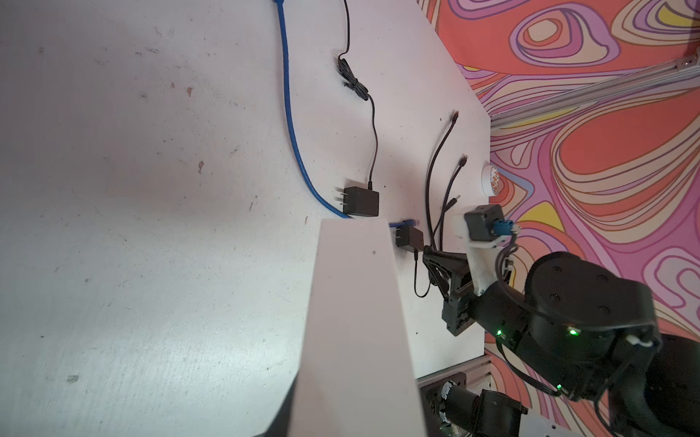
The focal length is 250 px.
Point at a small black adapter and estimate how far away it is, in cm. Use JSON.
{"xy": [361, 199], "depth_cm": 33.5}
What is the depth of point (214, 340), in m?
0.23
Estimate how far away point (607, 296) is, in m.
0.18
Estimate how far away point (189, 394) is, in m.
0.21
